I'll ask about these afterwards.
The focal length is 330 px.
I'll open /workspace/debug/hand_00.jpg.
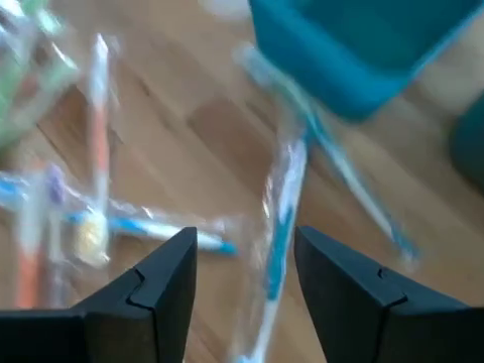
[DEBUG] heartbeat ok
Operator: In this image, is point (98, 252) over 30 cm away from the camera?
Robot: nope
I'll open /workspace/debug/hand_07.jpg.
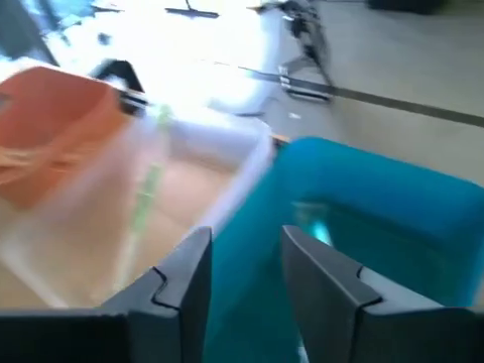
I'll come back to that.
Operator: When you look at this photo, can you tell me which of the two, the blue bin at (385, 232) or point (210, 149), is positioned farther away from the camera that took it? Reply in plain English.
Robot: Looks like point (210, 149).
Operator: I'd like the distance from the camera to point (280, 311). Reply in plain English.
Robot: 21.7 cm, roughly.
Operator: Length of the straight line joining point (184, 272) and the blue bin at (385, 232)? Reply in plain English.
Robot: Approximately 20.4 cm.
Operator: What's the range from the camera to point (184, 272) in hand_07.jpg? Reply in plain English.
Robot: 7.1 cm from the camera.
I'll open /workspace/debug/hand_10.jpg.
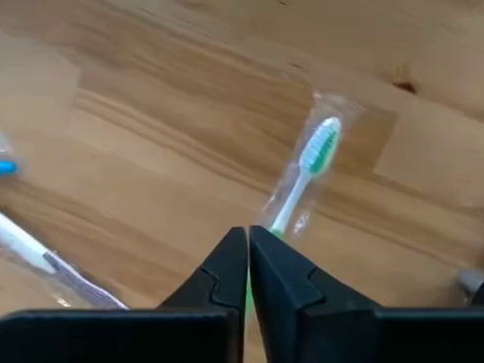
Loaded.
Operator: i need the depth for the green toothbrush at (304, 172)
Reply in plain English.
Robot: That's 17.8 cm.
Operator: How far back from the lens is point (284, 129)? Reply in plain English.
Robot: Looks like 17.6 cm.
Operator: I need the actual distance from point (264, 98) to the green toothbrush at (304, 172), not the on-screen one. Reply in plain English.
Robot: 4.5 cm or so.
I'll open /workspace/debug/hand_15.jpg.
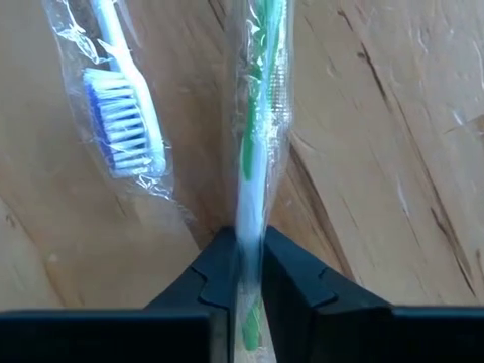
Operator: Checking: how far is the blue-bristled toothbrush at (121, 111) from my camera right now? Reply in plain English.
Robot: About 7.6 cm from the camera.
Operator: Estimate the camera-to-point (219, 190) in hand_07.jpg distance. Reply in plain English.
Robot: I'd say 29.9 cm.
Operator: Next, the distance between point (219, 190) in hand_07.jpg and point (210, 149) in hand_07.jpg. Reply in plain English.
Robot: Roughly 4.6 cm in a straight line.
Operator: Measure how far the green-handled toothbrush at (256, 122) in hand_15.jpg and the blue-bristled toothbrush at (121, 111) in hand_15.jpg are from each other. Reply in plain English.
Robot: Best guess: 3.3 cm.
